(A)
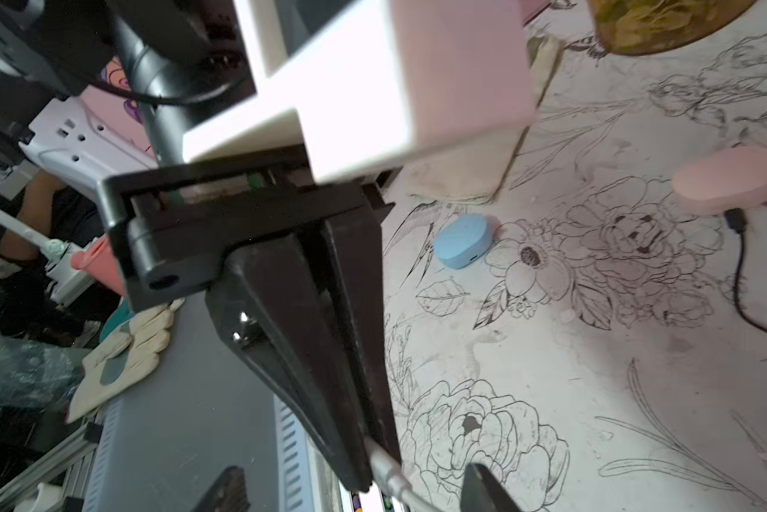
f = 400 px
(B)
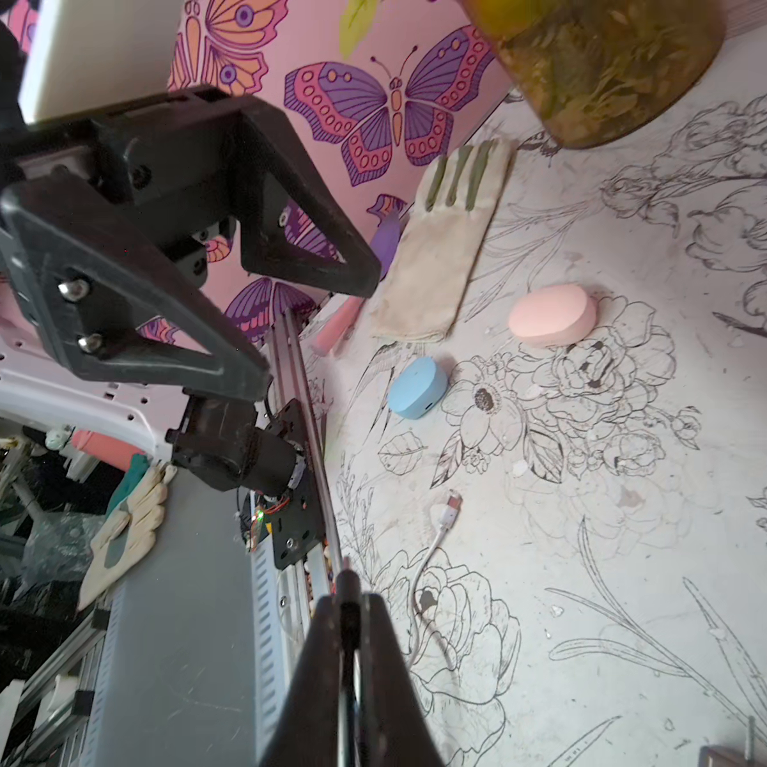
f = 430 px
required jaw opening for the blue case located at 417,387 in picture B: 4.2 cm
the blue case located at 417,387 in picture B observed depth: 39.2 cm
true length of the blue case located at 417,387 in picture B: 6.0 cm
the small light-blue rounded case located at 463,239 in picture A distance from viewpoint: 39.5 cm
